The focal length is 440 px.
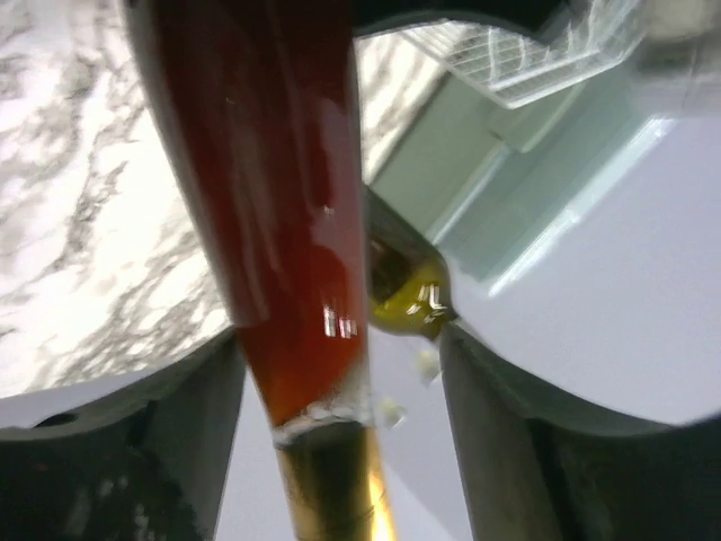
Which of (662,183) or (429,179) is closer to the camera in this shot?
(429,179)

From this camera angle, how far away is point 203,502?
0.099 metres

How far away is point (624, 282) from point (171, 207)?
609 millimetres

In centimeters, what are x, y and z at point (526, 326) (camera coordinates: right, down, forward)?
(25.7, 8.3, 69.5)

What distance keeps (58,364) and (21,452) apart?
0.434m

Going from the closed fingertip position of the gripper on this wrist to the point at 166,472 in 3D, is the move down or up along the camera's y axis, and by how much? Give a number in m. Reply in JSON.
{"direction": "down", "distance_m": 0.018}

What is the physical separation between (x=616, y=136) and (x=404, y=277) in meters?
0.305

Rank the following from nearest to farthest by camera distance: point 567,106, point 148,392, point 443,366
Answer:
1. point 148,392
2. point 443,366
3. point 567,106

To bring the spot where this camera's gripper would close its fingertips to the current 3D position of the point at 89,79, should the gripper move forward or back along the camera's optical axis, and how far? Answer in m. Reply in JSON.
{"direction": "forward", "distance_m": 0.098}

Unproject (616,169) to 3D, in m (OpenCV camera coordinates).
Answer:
(0.302, -0.124, 0.523)

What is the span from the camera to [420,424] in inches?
29.99

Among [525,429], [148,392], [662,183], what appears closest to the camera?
[525,429]

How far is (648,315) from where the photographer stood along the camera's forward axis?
626 millimetres

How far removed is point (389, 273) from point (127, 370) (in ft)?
1.184

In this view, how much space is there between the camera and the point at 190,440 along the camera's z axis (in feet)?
0.304

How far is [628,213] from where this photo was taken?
0.636 metres

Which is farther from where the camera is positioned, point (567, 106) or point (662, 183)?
point (662, 183)

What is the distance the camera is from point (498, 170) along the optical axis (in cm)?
50.3

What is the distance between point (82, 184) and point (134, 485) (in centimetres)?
28.2

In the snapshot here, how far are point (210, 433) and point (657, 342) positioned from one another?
0.692m

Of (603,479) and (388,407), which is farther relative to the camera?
(388,407)

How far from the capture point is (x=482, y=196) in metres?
0.517

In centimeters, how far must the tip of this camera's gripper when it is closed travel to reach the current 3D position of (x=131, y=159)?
24.0

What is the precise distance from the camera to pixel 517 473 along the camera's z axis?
7.1 centimetres

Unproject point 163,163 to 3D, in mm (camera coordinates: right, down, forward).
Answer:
(-149, -81, 326)

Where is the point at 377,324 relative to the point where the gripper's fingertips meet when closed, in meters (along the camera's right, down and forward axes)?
(0.016, 0.017, 0.170)

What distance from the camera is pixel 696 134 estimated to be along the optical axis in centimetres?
60.1
